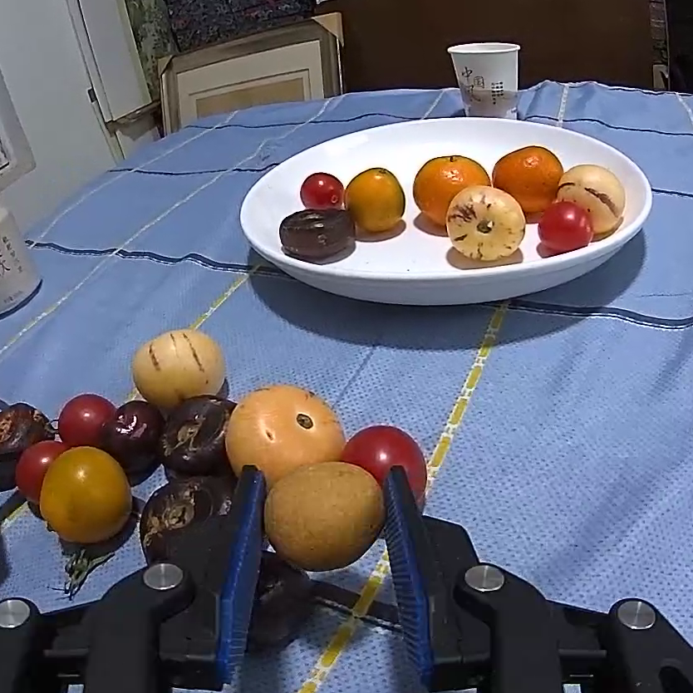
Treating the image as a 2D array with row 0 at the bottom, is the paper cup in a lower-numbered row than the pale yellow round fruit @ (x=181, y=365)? No
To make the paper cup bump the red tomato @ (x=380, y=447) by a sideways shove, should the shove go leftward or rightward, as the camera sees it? Leftward
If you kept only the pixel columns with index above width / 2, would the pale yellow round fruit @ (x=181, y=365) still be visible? No
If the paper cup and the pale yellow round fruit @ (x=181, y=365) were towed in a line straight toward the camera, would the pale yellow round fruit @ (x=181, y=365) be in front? Yes
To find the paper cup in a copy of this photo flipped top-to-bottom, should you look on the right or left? Right
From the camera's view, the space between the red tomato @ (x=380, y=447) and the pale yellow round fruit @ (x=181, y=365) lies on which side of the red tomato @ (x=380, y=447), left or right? Left
